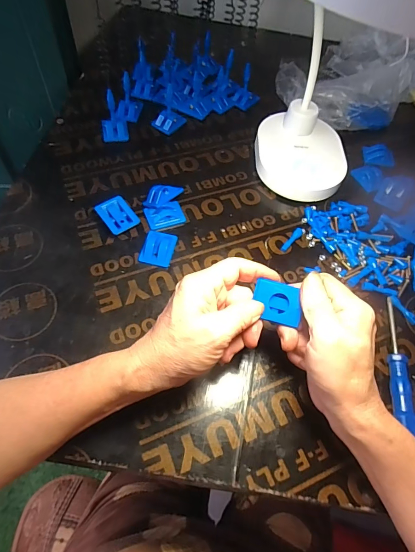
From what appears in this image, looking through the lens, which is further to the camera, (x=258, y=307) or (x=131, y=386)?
(x=258, y=307)

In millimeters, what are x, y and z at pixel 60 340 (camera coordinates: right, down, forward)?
(-141, 62, 328)

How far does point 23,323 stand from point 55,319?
3.0cm

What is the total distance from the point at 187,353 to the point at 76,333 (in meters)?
0.142

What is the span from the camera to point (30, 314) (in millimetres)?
337

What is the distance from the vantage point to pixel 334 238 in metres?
0.413

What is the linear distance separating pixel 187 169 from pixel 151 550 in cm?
43.3

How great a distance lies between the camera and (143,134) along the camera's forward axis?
493 millimetres

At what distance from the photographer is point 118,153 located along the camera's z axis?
0.466m

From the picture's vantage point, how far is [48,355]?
32.1cm

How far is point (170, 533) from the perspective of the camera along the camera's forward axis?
0.380 m

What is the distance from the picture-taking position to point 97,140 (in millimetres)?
479

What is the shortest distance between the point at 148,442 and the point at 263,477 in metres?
0.101

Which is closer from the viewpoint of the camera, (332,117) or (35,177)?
(35,177)

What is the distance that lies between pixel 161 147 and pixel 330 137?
23.9 centimetres

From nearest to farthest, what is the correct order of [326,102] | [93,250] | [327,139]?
[93,250]
[327,139]
[326,102]

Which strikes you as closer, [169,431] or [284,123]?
[169,431]

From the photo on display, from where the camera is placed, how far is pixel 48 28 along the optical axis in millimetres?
593

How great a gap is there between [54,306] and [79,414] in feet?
0.443

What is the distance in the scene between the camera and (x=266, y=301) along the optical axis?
0.292 m

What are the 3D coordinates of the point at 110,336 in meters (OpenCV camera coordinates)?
(-0.095, 0.059, 0.334)

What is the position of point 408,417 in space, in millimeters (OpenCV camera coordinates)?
(177, 124, 300)

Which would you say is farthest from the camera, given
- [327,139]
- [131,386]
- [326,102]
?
[326,102]
